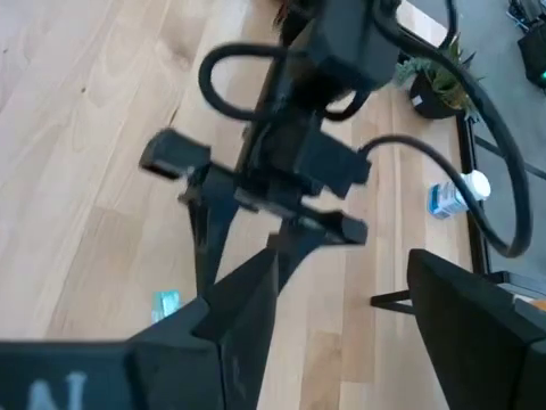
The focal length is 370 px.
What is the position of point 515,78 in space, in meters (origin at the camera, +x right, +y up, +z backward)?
(2.050, 1.072, -2.899)

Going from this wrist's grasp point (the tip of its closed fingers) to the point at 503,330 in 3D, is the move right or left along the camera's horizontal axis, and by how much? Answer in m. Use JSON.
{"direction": "right", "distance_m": 0.018}

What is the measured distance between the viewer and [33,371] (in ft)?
0.12

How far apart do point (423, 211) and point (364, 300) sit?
19.0cm

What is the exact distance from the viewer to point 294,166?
0.762 feet

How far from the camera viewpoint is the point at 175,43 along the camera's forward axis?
1.493 ft

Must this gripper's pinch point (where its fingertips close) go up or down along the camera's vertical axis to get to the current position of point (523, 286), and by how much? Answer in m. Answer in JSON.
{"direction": "down", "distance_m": 0.054}

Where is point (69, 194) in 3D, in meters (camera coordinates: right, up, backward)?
(-0.182, 0.010, -0.349)

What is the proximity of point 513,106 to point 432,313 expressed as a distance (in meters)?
3.31

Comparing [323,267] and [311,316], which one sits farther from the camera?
[323,267]

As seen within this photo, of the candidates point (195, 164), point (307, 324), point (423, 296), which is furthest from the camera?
point (307, 324)

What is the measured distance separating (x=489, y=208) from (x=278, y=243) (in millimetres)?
2242

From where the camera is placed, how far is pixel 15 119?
35.2 cm

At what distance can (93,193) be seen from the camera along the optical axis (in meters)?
0.36

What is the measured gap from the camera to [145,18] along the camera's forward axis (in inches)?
17.67

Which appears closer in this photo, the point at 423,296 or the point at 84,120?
the point at 423,296

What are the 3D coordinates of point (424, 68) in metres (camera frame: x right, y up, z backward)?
(0.248, 0.222, -0.577)

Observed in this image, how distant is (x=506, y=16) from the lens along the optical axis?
10.742ft

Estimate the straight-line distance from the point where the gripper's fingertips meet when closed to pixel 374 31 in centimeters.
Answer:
18.2

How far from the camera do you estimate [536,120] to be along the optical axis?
9.201ft

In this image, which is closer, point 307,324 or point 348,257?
point 307,324

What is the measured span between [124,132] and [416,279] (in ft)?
1.19

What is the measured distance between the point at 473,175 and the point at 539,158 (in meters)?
2.75

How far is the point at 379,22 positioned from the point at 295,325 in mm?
301

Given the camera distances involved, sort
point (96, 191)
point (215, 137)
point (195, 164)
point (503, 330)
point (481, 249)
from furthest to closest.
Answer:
point (481, 249), point (215, 137), point (96, 191), point (195, 164), point (503, 330)

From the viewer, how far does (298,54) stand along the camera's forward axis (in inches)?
9.56

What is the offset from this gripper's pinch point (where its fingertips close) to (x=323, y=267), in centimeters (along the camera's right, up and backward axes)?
(4.0, -5.6, -32.9)
